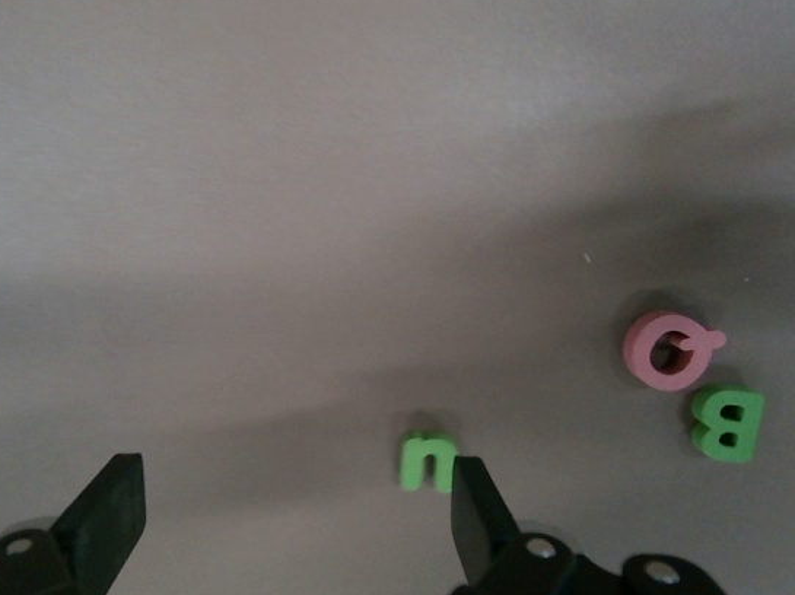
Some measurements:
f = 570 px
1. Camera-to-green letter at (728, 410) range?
~24.0 centimeters
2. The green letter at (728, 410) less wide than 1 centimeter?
no
